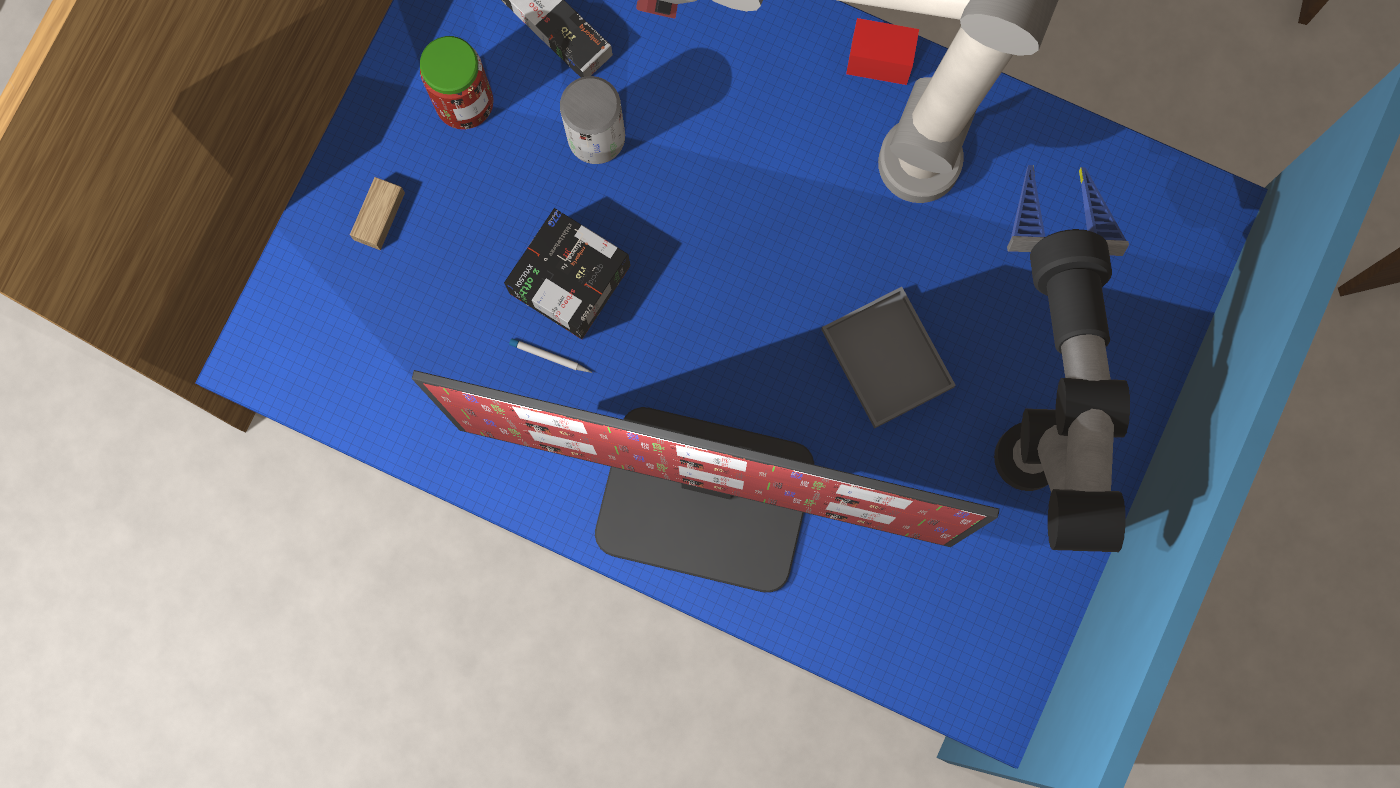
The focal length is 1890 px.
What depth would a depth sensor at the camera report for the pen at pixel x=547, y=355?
2.11 m.
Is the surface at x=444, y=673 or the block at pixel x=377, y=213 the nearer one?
The block at pixel x=377, y=213.
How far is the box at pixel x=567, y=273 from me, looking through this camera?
2.07 m.
